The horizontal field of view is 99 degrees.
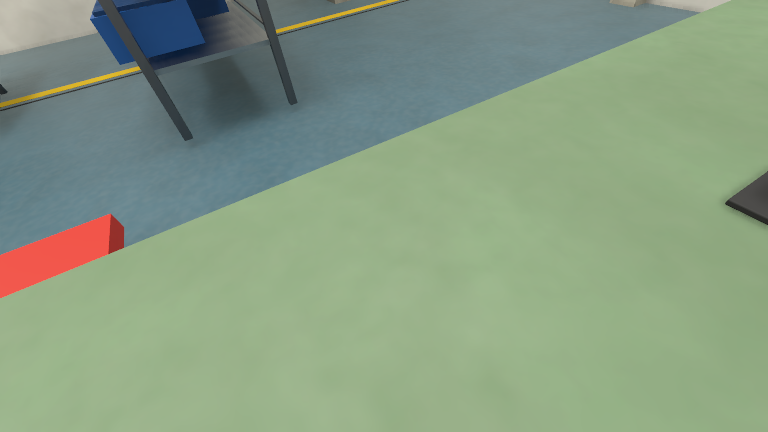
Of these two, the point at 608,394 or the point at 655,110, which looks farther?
the point at 655,110

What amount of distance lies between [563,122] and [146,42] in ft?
7.03

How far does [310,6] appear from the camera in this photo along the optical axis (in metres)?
4.28

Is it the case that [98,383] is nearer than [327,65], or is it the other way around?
[98,383]

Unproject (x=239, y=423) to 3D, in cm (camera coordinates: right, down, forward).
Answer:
(-11.4, 16.4, 26.0)

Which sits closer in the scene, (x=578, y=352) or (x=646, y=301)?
(x=578, y=352)

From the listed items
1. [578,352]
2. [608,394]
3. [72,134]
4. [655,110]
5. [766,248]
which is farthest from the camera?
[72,134]

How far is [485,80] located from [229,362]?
8.091 ft

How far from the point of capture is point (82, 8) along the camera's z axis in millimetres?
4210

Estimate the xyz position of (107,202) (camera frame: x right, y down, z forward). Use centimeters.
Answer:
(-149.2, -7.3, 177.0)

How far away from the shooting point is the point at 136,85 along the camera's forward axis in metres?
2.93

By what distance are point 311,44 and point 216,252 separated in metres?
3.37

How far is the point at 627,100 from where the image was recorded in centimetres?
53.0

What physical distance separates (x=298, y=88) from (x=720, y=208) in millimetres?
2609

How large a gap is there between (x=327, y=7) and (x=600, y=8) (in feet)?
9.97

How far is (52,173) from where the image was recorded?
2.03m

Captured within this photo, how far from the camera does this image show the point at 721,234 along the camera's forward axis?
337 mm

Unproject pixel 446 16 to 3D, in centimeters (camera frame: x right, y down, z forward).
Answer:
(65.3, -208.5, 343.0)

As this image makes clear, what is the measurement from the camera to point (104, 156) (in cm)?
211.4

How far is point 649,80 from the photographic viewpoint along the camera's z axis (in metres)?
0.57

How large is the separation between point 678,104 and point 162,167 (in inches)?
90.38

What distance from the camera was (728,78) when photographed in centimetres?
54.7

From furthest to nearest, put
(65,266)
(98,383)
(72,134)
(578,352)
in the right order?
(72,134), (65,266), (98,383), (578,352)
